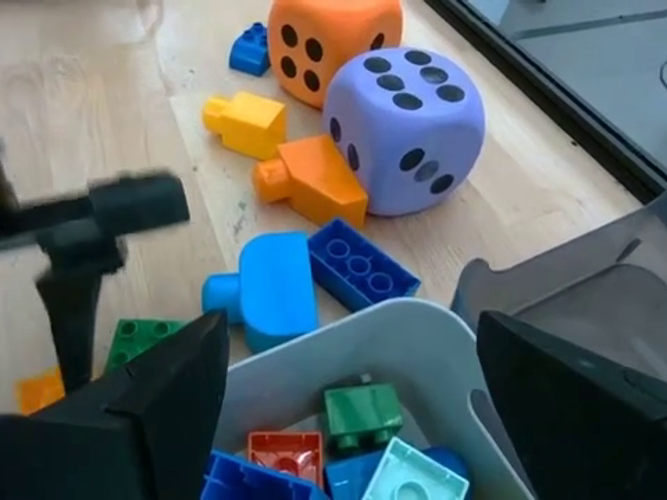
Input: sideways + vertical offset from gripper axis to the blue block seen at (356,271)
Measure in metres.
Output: To center the blue block seen at (356,271) on the tool axis, the gripper moves 0.014 metres to the right and 0.044 metres down.
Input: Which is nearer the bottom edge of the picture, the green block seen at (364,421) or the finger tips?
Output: The green block seen at (364,421) is nearer the bottom of the picture than the finger tips.
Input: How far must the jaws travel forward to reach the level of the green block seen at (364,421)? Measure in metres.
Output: Roughly 0.057 metres ahead of the tips.
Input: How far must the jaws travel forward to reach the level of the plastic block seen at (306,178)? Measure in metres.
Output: Roughly 0.180 metres ahead of the tips.
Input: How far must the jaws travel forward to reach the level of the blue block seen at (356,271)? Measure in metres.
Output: Roughly 0.140 metres ahead of the tips.
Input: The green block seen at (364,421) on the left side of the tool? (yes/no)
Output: no
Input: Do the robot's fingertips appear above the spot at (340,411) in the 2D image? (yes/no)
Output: Yes.
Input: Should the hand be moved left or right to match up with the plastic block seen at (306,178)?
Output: My answer: left.
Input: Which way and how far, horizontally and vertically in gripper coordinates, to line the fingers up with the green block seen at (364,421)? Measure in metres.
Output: It's 0.011 metres to the right and 0.077 metres down in the gripper's frame.
